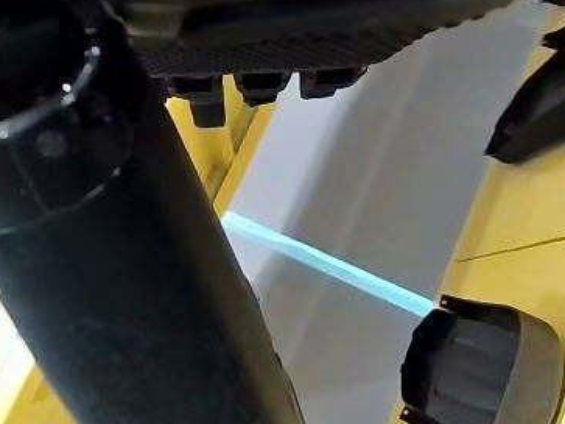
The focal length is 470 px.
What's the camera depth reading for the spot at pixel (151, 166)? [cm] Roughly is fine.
7 cm.
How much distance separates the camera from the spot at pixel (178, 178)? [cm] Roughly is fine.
7 cm.
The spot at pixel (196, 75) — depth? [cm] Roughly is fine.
9 cm.
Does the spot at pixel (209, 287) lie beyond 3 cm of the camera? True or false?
True.
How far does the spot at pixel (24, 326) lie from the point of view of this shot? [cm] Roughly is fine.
7 cm.
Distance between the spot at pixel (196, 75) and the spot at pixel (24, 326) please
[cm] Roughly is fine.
5 cm.
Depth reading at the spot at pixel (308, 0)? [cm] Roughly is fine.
6 cm.
